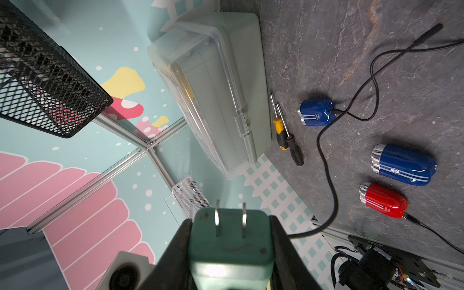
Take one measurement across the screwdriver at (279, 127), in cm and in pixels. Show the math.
Physical size ~ 14.4 cm
Edges: (274, 103), (284, 150)
Apparent size = sqrt((284 - 274)**2 + (150 - 103)**2) = 48 px
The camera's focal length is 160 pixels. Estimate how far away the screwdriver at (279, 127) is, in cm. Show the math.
Depth = focal length * physical size / apparent size = 160 * 14.4 / 48 = 48.0 cm
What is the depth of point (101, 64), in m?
0.388
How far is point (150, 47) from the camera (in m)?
0.384
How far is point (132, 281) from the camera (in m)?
0.141
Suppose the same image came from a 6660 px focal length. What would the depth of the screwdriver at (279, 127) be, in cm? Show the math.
Depth = focal length * physical size / apparent size = 6660 * 14.4 / 48 = 1998.0 cm
